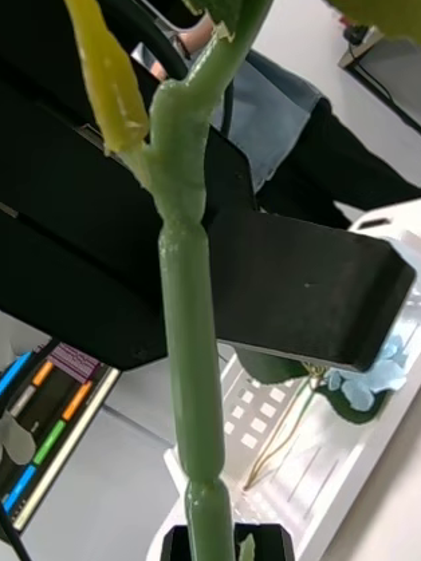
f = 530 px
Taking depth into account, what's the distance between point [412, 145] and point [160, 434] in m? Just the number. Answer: 1.78
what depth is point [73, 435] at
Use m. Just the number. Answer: 1.76
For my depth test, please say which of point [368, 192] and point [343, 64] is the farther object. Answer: point [343, 64]
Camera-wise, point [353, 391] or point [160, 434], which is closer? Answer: point [353, 391]
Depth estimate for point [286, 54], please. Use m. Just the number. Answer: 2.35
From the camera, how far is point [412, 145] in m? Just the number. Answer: 2.50
